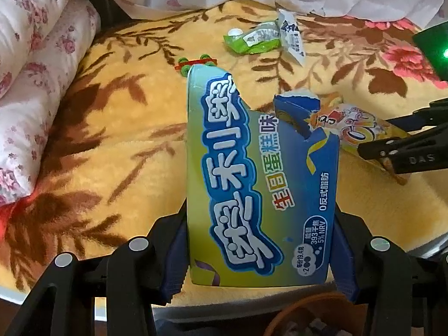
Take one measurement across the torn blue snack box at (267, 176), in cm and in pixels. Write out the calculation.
Physical size ≈ 5.1 cm
Edges: (186, 175), (336, 178)
Apparent size = √((336 − 186)² + (178 − 175)²) = 150 px
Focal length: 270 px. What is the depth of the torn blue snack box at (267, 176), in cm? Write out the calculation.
Distance = focal length × physical size ÷ apparent size = 270 × 5.1 ÷ 150 = 9.2 cm
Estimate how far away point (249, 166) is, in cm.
8.7
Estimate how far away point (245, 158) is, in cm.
8.7
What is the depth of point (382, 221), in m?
0.24
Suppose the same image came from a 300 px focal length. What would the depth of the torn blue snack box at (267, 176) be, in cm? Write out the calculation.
Distance = focal length × physical size ÷ apparent size = 300 × 5.1 ÷ 150 = 10.2 cm
